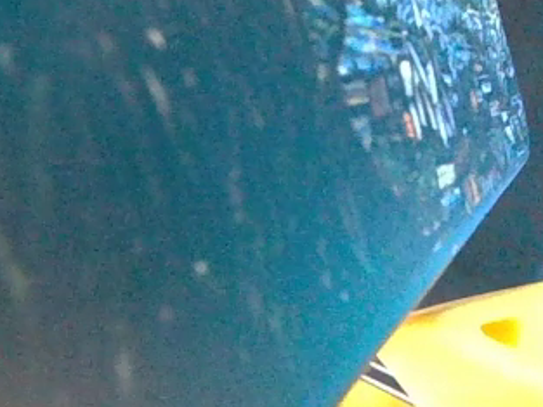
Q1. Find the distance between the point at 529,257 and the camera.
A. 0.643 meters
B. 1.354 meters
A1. A

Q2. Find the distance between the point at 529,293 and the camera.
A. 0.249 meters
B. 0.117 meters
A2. B

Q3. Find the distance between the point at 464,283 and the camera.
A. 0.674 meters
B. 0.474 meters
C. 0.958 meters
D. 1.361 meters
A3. A

